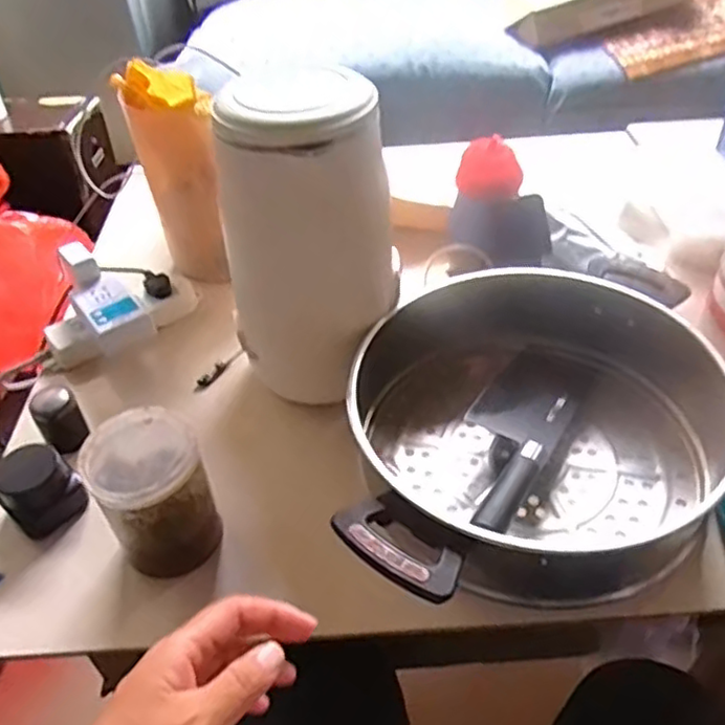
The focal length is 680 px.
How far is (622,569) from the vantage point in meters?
0.53

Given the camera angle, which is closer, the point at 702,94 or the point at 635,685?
the point at 635,685

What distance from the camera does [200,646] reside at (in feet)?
1.18

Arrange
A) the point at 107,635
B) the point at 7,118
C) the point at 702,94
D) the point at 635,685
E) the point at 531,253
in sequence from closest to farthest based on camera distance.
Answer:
1. the point at 635,685
2. the point at 107,635
3. the point at 531,253
4. the point at 7,118
5. the point at 702,94

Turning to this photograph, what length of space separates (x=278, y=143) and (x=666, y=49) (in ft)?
4.88

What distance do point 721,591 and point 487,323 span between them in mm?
314

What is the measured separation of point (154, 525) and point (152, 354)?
0.956 feet

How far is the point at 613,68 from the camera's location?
165.5cm

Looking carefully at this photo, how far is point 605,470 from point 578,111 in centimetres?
127.4

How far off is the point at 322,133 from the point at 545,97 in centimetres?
132.5

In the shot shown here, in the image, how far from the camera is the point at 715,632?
70.3 centimetres

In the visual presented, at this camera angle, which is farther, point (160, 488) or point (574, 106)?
point (574, 106)

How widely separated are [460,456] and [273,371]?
0.651 feet

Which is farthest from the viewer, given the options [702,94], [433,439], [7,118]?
[702,94]

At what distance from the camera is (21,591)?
0.56 m

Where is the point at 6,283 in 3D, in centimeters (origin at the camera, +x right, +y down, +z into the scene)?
(-52.9, -11.8, 101.6)

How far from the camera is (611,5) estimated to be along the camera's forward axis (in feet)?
5.63

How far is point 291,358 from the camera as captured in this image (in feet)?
2.15

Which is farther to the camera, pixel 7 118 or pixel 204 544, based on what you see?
pixel 7 118

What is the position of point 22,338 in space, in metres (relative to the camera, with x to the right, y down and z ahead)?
(-0.530, -0.037, 1.067)

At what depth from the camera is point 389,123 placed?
1738 millimetres

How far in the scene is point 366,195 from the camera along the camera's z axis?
22.59 inches

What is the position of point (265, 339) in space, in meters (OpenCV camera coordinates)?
(-0.093, -0.022, 0.657)
